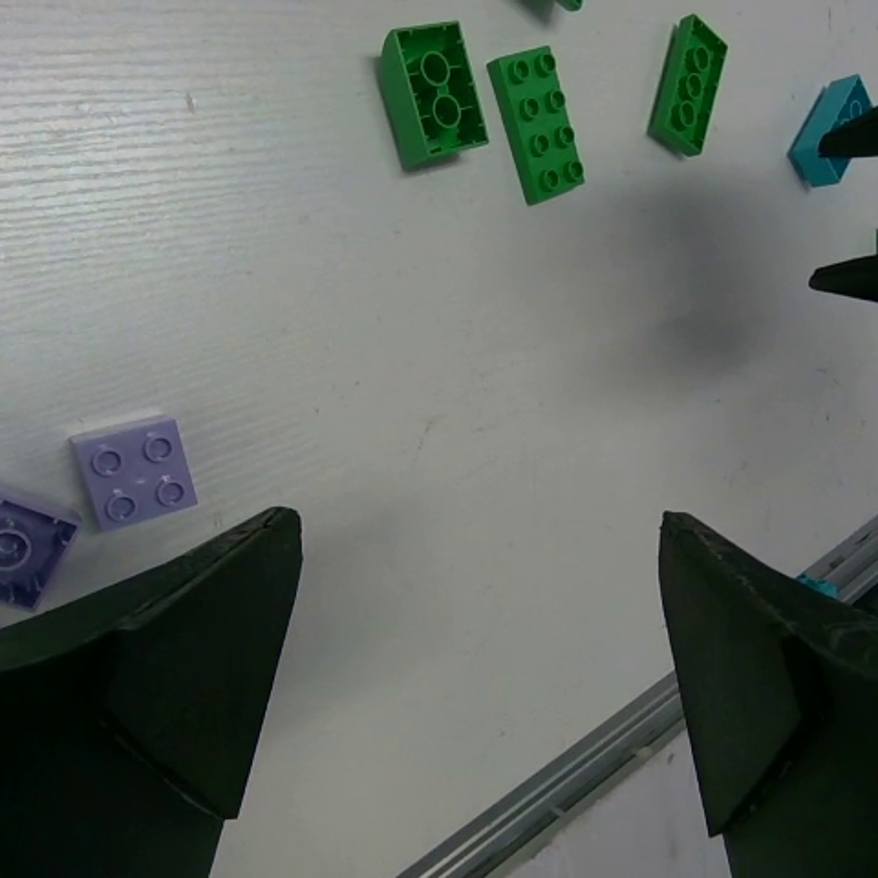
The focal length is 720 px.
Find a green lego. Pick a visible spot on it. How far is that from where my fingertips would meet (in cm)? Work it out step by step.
Where the fingertips would meet: at (476, 527), depth ≈ 14.9 cm
Green lego: at (428, 83), depth ≈ 28.3 cm
Ahead = object depth - fingertip depth = 28.3 - 14.9 = 13.4 cm
Right of the fingertips ≈ -2.4 cm
Down from the fingertips ≈ -16.0 cm
Distance = sqrt(ahead^2 + right^2 + down^2) = sqrt(13.4^2 + (-2.4)^2 + (-16.0)^2) = 21.0 cm
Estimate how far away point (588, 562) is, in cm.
39.6
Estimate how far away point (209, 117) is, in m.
0.256
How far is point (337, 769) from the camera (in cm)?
32.1
